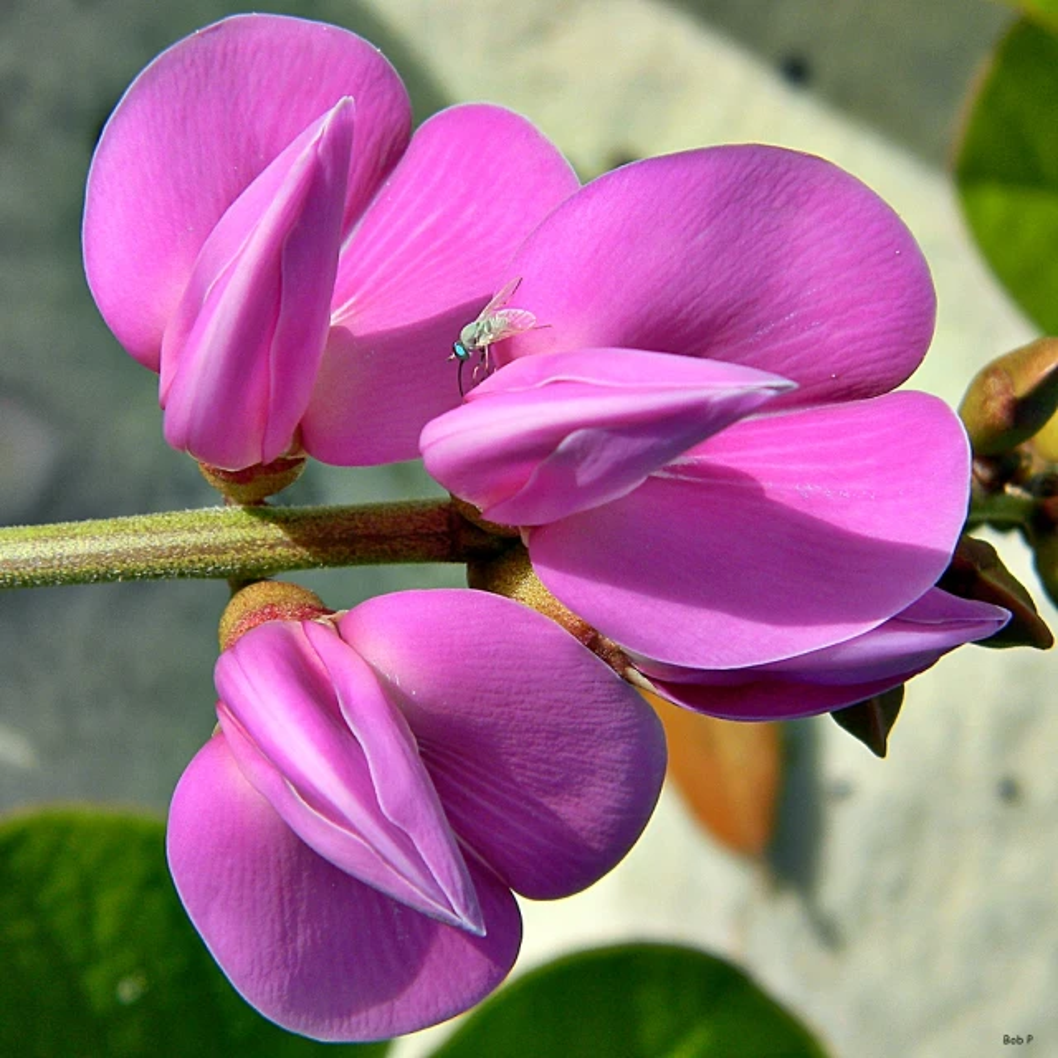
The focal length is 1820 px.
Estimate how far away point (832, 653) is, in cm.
5.2
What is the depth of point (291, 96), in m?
0.057
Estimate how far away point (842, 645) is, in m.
0.052
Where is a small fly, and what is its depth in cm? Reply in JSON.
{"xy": [490, 331], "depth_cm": 5.4}
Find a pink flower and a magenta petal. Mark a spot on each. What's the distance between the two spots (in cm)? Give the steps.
Pink flower: at (724, 430), depth ≈ 5.5 cm
Magenta petal: at (769, 534), depth ≈ 5.3 cm
Difference across the image ≈ 0.3 cm
Depth difference = 5.5 - 5.3 = 0.2 cm
Straight-line distance = sqrt(difference across the image^2 + depth difference^2) = sqrt(0.3^2 + 0.2^2) = 0.4 cm
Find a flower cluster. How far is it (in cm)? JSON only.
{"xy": [556, 437], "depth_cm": 5.0}
